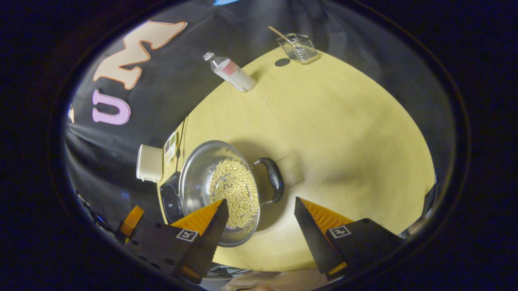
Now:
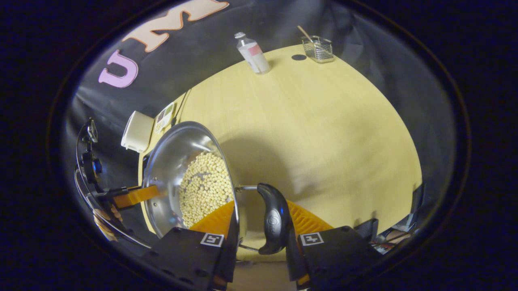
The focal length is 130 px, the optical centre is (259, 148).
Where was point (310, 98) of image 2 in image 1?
[302, 111]
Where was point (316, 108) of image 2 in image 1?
[311, 122]
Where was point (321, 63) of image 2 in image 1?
[306, 64]
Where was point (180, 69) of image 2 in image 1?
[170, 100]
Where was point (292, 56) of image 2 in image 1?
[275, 63]
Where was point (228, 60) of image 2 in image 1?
[212, 82]
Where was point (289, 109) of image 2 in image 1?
[282, 129]
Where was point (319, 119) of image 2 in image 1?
[315, 136]
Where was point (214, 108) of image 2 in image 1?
[211, 136]
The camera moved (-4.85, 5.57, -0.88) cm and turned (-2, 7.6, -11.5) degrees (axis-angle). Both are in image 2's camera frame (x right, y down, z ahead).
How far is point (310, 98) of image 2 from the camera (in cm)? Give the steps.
Same point in image 1: (302, 111)
Lens distortion: too large to triangulate
Estimated depth ~ 28.0 cm
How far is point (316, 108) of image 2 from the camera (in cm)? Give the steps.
Same point in image 1: (311, 122)
Lens distortion: too large to triangulate
Estimated depth ~ 26.6 cm
